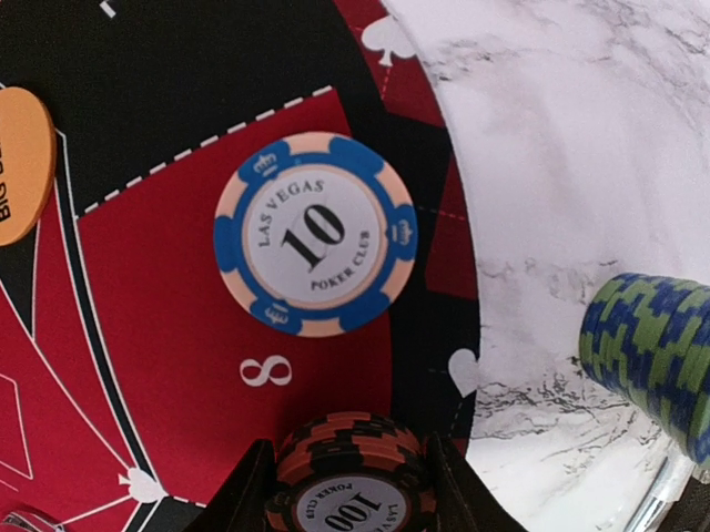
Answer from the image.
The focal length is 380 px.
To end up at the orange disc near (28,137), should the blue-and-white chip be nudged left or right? left
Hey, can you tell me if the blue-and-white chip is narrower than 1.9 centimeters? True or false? False.
